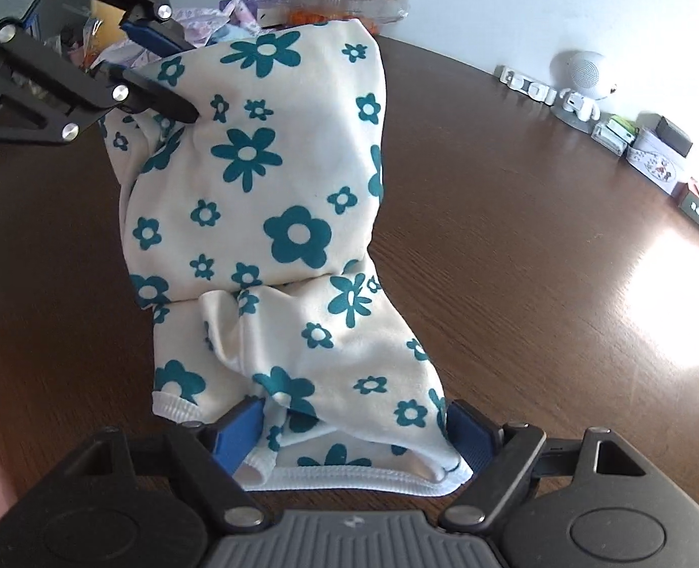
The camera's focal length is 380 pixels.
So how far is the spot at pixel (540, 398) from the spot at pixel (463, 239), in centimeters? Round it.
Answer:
They're about 13 cm apart.
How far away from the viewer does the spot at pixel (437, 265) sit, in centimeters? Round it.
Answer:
25 cm, roughly.
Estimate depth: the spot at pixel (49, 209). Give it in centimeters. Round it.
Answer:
Its depth is about 25 cm.
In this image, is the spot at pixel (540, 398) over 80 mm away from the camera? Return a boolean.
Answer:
True
